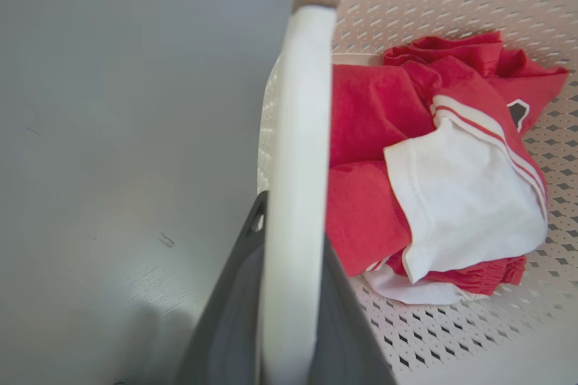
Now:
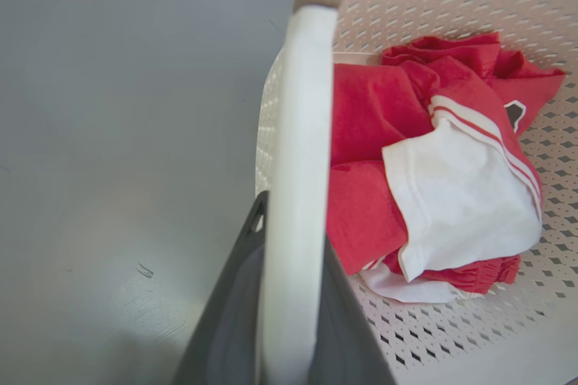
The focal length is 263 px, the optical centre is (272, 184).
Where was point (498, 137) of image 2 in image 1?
[502, 136]
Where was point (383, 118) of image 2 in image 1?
[385, 119]
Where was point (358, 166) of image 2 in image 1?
[360, 166]
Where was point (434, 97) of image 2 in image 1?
[436, 97]
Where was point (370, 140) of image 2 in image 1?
[372, 141]
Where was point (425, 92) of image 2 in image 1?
[426, 91]
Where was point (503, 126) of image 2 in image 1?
[506, 126]
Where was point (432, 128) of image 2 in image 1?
[434, 128]
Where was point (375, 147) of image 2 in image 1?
[377, 147]
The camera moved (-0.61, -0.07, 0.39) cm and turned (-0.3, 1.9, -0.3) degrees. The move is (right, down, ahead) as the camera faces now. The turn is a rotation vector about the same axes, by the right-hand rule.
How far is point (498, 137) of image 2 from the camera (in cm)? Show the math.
In image 1: (502, 136)
Lens distortion: too large to triangulate
Depth ≈ 15.5 cm
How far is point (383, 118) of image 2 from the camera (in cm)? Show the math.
In image 1: (385, 119)
Lens distortion: small
With the camera's turn undone = (385, 119) rotated by (0.3, -1.9, 0.3) degrees = (375, 119)
Shift in x = 375 - 383 = -8 px, too small to triangulate
Depth ≈ 16.0 cm
